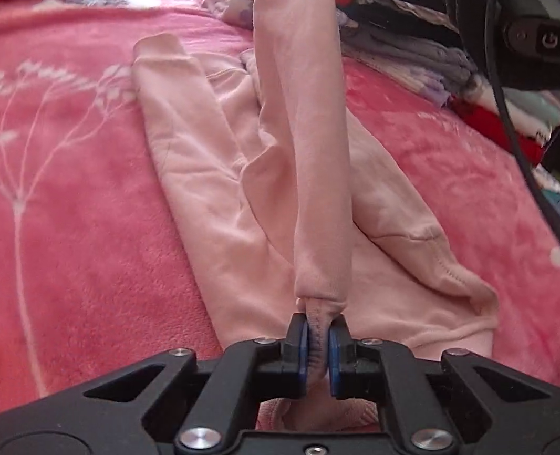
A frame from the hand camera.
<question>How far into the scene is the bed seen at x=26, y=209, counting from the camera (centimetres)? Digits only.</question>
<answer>16.4</answer>
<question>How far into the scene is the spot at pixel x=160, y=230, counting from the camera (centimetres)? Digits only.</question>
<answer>19.0</answer>
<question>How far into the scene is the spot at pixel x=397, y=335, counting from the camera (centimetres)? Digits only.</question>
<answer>18.9</answer>
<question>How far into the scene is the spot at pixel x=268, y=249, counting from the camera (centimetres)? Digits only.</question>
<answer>20.0</answer>
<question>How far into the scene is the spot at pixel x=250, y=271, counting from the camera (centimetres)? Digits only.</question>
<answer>18.4</answer>
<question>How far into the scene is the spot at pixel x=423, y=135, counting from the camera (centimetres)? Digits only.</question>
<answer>44.9</answer>
